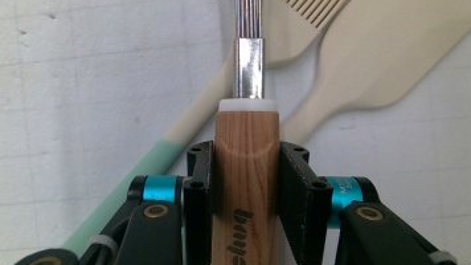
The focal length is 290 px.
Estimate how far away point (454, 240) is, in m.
0.114
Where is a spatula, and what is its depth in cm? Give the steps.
Location: (390, 35)
Opposite edges: (335, 21), (406, 92)
Span in pixels = sqrt((406 - 335)**2 + (92 - 21)**2) = 100 px
Real span ~ 4.0 cm
Distance from the camera = focal length * real span / span in pixels = 290 * 4.0 / 100 = 11.6 cm
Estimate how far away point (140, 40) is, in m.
0.118
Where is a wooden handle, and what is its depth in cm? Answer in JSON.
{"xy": [246, 133], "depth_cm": 8.4}
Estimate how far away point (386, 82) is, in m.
0.113
